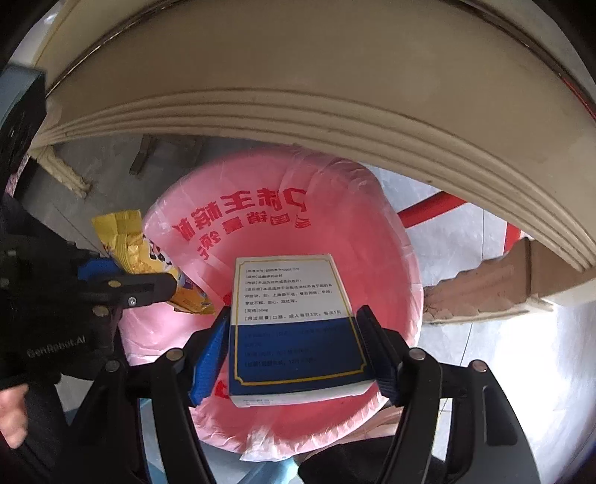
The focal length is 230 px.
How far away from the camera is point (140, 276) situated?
0.340 feet

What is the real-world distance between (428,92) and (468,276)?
0.285 m

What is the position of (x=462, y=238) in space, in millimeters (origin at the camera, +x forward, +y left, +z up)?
(419, -383, 30)

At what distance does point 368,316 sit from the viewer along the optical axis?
0.098 metres

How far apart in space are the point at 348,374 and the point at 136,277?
0.114 metres

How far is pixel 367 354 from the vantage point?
89 mm

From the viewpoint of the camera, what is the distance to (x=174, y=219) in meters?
0.208

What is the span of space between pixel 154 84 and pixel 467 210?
611 mm

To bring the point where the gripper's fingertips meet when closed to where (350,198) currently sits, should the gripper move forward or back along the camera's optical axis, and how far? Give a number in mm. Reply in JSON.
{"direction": "forward", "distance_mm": 58}

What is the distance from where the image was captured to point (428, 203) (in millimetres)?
342

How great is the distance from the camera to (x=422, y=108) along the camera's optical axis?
53 mm

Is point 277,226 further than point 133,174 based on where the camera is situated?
No

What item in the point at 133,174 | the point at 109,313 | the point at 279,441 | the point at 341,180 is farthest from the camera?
the point at 133,174

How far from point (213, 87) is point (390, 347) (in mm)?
126

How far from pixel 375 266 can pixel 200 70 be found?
0.652 ft

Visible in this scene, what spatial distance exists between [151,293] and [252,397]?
7.8cm

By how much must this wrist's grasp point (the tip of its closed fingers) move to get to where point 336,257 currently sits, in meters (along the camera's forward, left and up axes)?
(0.166, -0.053, 0.028)

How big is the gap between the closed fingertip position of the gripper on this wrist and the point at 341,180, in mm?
116

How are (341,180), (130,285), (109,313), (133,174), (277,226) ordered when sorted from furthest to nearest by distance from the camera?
1. (133,174)
2. (277,226)
3. (341,180)
4. (130,285)
5. (109,313)

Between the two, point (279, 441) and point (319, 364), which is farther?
point (279, 441)

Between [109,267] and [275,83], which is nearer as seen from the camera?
[275,83]

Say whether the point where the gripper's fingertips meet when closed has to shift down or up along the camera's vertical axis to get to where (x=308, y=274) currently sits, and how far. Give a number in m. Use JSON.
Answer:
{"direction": "up", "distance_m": 0.024}

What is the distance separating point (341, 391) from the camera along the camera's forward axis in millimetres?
80

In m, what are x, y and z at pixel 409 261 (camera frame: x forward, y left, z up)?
(0.150, -0.082, -0.008)

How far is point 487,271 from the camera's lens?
0.200 metres

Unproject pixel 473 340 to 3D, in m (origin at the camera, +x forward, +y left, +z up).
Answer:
(0.351, -0.381, -0.189)

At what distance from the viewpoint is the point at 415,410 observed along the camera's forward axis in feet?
0.150
